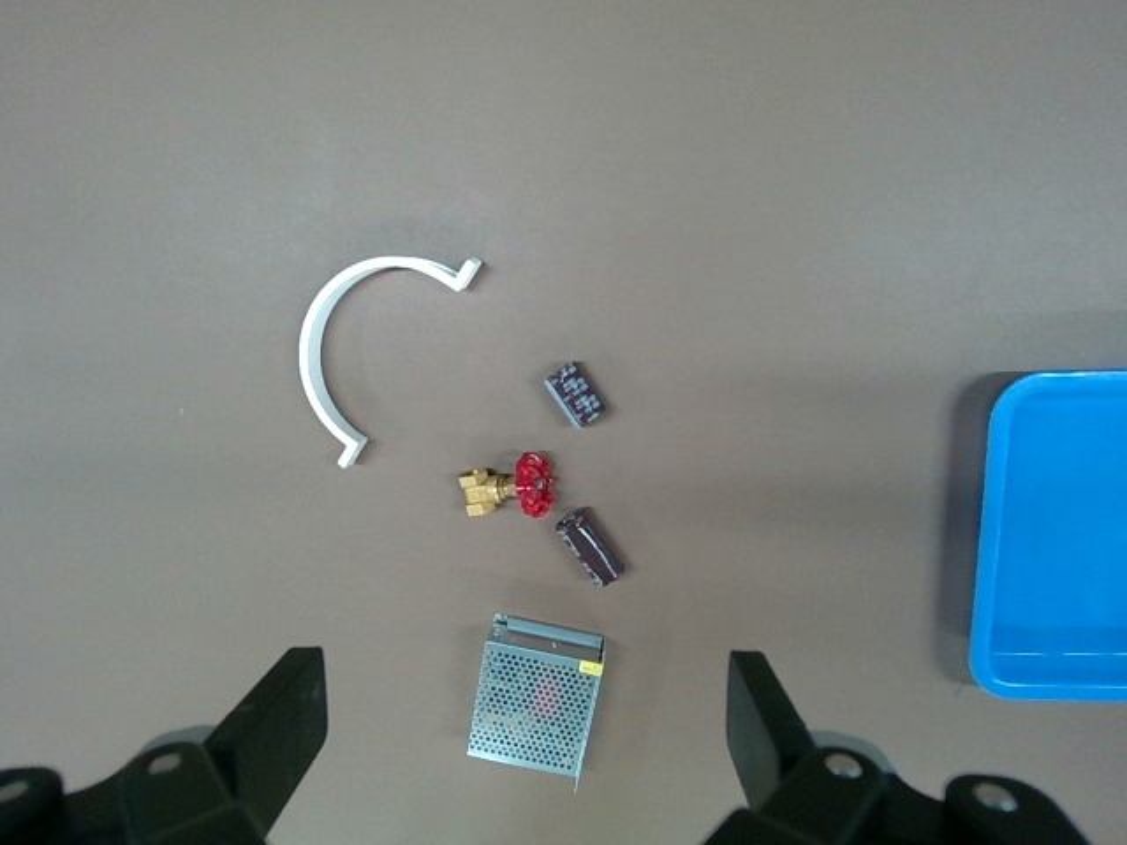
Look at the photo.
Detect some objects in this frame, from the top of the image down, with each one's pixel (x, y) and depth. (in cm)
white curved plastic part: [312, 331], 54.3 cm
brass valve: [483, 490], 55.1 cm
blue plastic tray: [1050, 606], 55.5 cm
metal power supply: [539, 683], 56.2 cm

